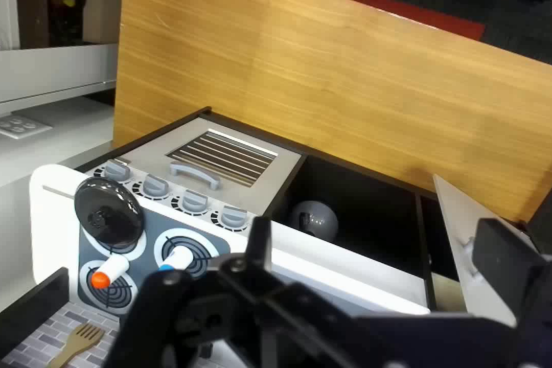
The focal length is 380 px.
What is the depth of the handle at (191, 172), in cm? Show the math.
Real size ≈ 10.1 cm
Edge pixels: (170, 165), (219, 183)
Size in pixels = √((219 − 170)² + (183 − 165)²) = 52 px
Depth = focal length × real size ÷ size in pixels = 380 × 10.1 ÷ 52 = 73.8 cm
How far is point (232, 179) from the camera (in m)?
0.758
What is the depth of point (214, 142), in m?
0.892
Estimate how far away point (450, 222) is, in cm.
68.3
